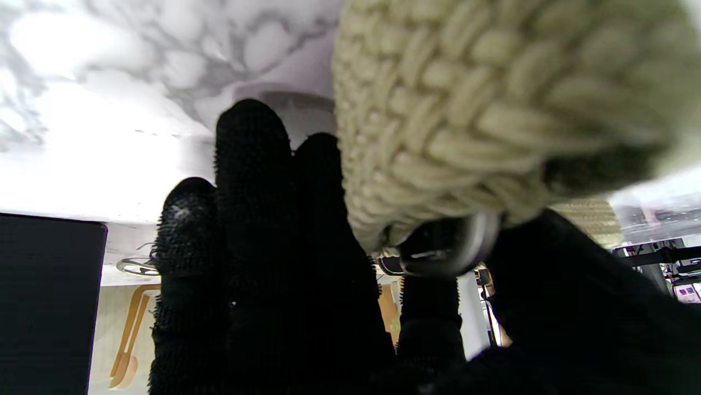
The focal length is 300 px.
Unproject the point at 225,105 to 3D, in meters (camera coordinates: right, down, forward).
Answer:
(-0.029, -0.023, 0.073)

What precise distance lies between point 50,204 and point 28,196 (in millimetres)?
10

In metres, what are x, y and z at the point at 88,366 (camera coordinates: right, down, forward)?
(-0.112, 0.072, 0.129)

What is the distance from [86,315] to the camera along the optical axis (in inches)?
5.23

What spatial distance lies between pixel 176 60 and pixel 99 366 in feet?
1.89

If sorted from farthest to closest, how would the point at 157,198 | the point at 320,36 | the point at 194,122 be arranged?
the point at 157,198 > the point at 194,122 > the point at 320,36

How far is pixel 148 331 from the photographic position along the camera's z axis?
0.50 meters

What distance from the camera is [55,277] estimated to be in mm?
128

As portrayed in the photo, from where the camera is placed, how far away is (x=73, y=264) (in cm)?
13.4

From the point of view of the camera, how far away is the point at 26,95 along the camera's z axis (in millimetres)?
62

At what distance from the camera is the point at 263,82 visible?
2.62 inches

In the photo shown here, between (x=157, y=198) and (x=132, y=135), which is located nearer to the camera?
(x=132, y=135)

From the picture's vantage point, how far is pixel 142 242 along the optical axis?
192 millimetres

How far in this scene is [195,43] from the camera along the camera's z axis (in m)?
0.06

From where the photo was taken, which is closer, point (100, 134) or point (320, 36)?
point (320, 36)

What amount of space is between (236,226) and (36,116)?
0.06m

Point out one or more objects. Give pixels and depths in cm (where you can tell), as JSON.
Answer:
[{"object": "black storage box", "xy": [49, 302], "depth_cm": 12.5}, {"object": "weave", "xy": [465, 109]}]

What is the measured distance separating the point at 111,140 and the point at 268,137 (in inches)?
1.92
